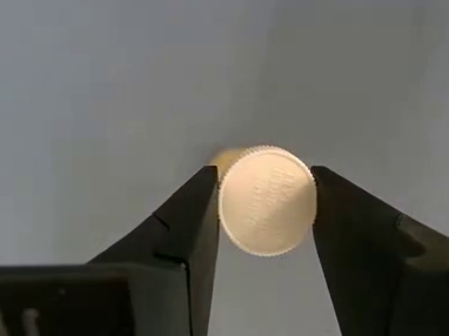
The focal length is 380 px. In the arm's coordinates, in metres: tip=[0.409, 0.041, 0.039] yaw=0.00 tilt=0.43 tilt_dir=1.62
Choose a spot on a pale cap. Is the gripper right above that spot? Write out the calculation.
Pale cap: pixel (267, 201)
Going straight down, the gripper lands at: (273, 187)
Error right in the image ≈ -0.003 m
Error up in the image ≈ -0.002 m
Image right, in the arm's axes = (cos(yaw), sin(yaw)) = (cos(0.00), sin(0.00)) = (1.000, 0.000)
Image up, in the arm's axes = (-sin(yaw), cos(yaw)) = (0.000, 1.000)
Move = error right · image right + error up · image up = -0.003 · (1.000, 0.000) + (-0.002) · (0.000, 1.000) = (-0.003, -0.002) m
New position = tip + move = (0.409, 0.041) + (-0.003, -0.002) = (0.406, 0.039) m
Distance to move = √((-0.003)² + (-0.002)²) = 0.004 m
Lined up (within 0.02 m)? 0.004 < 0.02, so yes
